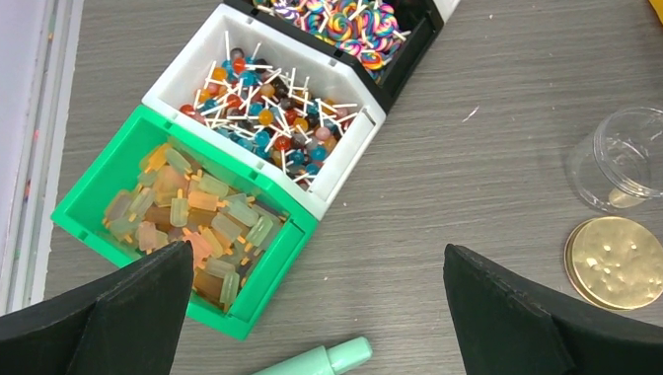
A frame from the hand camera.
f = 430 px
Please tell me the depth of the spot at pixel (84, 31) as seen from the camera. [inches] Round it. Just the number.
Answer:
19
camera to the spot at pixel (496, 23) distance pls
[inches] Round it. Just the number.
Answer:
19
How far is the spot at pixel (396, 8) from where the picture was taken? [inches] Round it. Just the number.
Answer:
18
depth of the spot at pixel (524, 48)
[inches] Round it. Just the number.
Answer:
18
